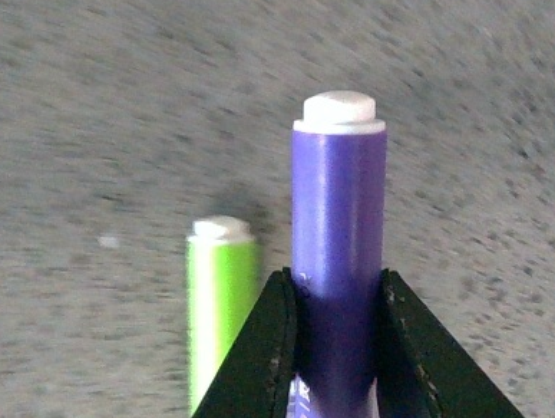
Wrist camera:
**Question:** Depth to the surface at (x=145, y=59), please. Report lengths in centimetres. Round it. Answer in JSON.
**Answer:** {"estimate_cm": 15}

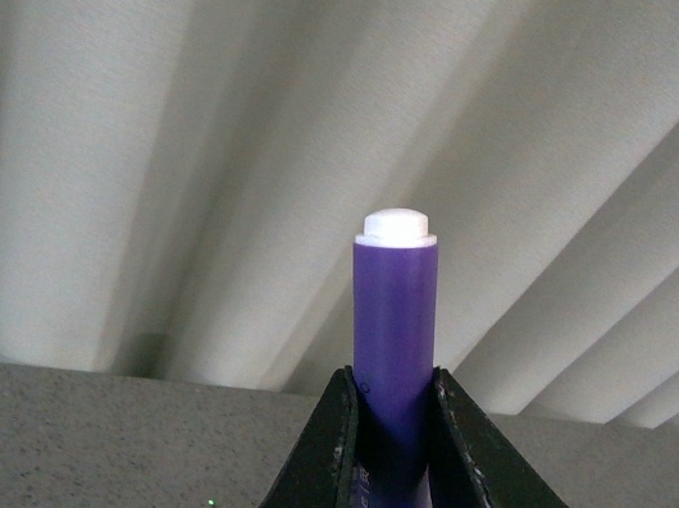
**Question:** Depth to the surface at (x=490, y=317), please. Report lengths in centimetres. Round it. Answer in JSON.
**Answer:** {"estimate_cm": 42}

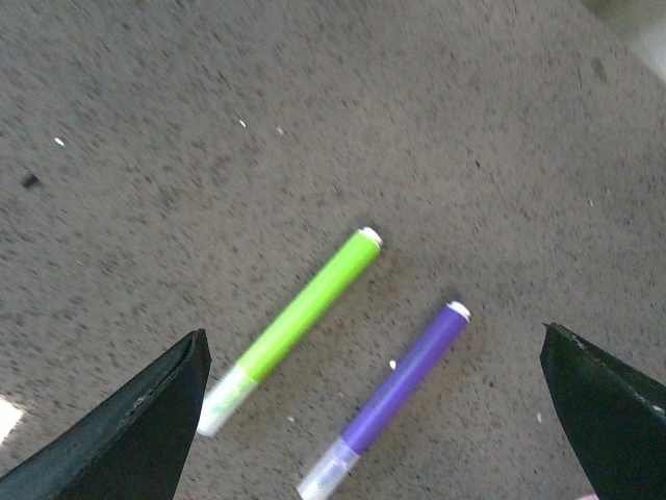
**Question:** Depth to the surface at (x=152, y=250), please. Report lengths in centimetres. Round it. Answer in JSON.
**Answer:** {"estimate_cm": 21}

